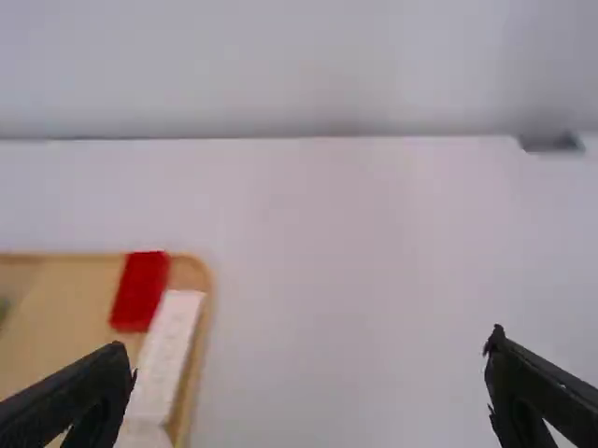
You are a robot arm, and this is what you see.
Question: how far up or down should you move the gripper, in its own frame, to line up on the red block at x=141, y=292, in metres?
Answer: Go 0.102 metres down.

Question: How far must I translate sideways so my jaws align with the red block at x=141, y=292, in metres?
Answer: Should be 0.133 metres left.

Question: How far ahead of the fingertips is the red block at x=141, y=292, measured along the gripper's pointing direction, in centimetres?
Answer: 16.8 centimetres ahead.

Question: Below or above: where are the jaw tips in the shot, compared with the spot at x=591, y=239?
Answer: In the shot, the jaw tips are below the spot at x=591, y=239.

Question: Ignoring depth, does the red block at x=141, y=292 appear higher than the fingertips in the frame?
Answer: Yes.

